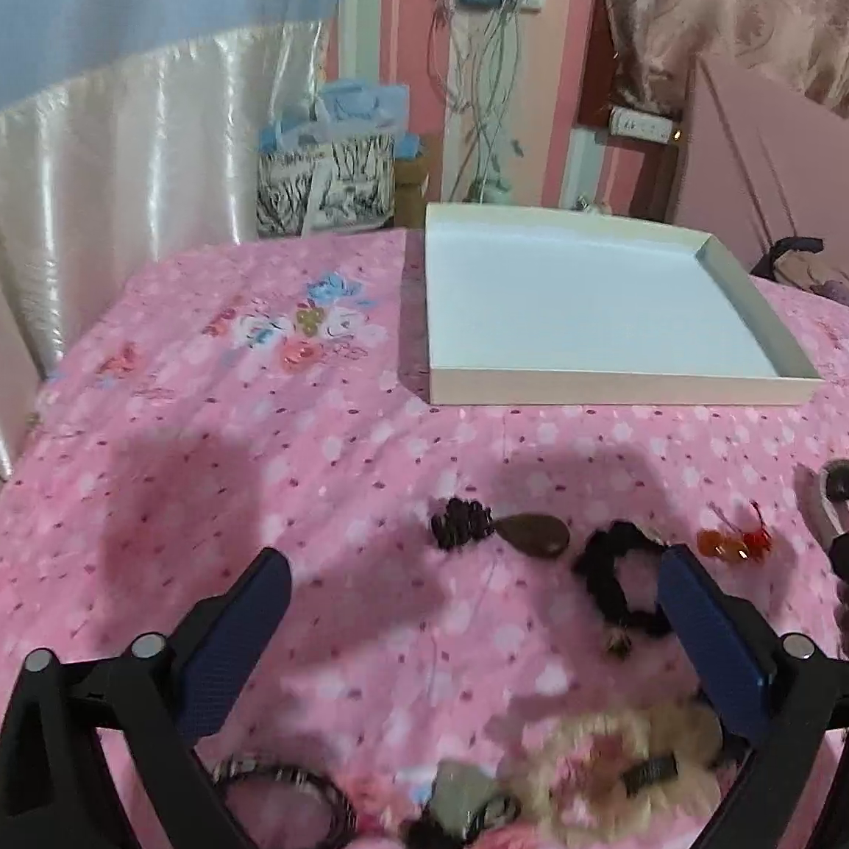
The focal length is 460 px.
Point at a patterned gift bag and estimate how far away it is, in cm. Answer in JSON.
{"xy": [326, 170], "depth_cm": 55.1}
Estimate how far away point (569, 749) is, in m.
0.164
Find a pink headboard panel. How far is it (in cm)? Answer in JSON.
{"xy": [826, 178], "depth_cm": 77.0}
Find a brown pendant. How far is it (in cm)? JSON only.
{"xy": [535, 535], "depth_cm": 23.5}
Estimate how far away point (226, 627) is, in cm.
7.3
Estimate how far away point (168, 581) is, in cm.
19.1
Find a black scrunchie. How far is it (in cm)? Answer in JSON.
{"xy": [620, 582], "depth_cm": 22.2}
